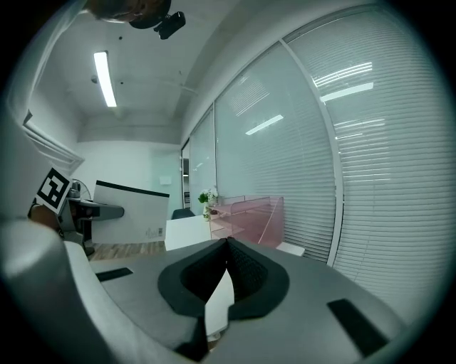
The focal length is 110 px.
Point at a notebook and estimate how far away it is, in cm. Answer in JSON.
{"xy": [131, 212], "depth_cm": 19.9}
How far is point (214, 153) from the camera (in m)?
1.282
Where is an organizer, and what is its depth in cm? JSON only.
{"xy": [249, 217], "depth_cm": 52.2}
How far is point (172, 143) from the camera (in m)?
2.991
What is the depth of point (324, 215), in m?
0.425
